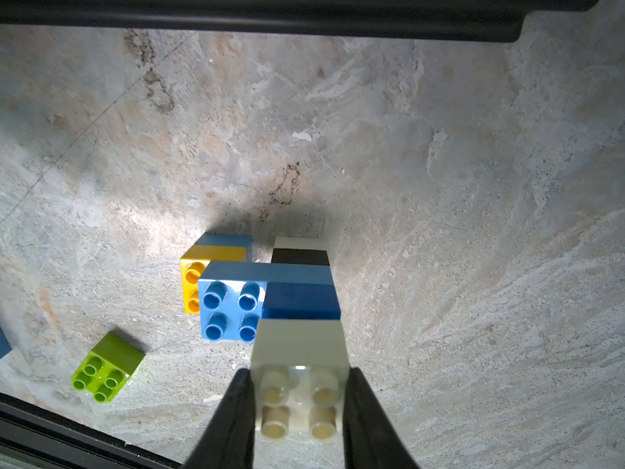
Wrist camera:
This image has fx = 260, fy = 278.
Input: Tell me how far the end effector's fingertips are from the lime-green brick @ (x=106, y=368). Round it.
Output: 17 centimeters from the fingertips.
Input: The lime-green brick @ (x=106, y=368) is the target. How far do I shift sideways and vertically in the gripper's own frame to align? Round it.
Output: You'd move 14 centimeters to the left and 8 centimeters down.
